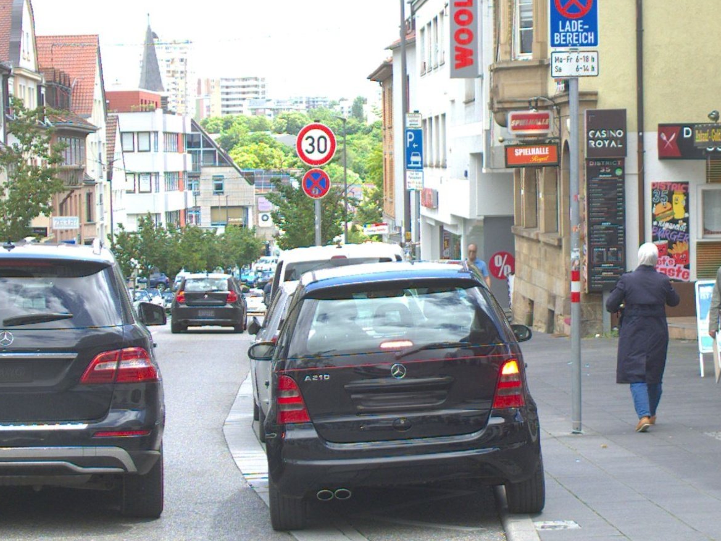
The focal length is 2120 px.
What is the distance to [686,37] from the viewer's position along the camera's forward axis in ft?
117

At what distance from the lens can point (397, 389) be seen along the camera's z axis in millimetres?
12272

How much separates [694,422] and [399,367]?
7666mm

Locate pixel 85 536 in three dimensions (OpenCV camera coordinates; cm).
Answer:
(-162, 156, 1242)

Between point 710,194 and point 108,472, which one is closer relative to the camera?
point 108,472

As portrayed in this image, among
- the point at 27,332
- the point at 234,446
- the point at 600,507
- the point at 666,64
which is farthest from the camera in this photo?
the point at 666,64

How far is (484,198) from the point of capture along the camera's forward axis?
173 feet

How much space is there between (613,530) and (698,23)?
2451 cm

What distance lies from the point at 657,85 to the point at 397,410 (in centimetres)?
2396

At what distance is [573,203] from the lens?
39.6 metres

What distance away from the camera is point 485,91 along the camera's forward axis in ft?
172

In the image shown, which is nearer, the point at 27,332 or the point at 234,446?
the point at 27,332

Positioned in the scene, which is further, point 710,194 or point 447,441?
point 710,194

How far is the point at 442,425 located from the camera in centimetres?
1239

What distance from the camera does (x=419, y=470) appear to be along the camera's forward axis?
40.2ft

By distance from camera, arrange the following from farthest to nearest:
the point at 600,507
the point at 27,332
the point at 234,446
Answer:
the point at 234,446, the point at 600,507, the point at 27,332

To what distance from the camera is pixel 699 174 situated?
35.8 metres

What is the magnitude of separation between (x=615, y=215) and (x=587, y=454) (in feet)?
62.3

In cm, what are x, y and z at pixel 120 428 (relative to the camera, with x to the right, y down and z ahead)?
(-138, 90, 1210)

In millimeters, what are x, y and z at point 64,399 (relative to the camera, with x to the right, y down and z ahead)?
(-1716, 744, 12228)

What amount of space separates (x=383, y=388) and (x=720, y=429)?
278 inches

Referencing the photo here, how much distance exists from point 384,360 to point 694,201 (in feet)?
78.5

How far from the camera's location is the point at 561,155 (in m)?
37.4
